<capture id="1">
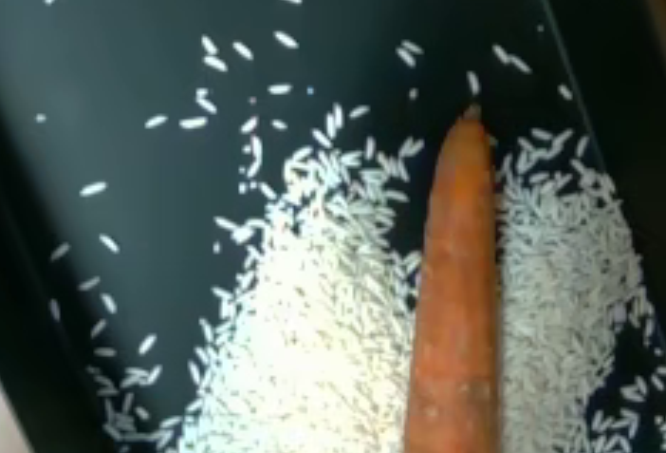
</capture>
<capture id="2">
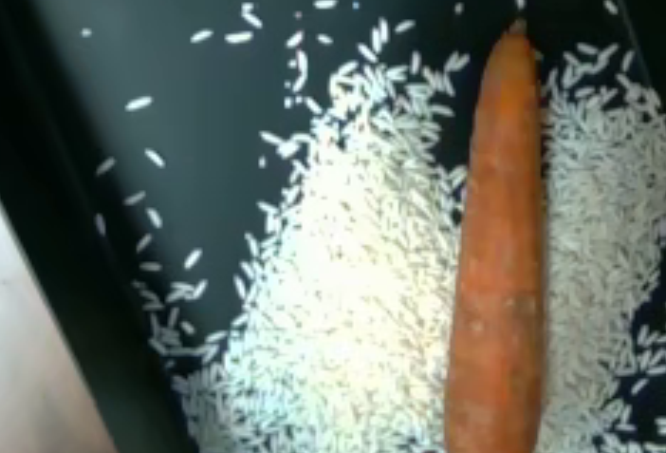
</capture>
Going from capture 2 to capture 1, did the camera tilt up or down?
Up

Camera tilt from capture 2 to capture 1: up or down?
Up

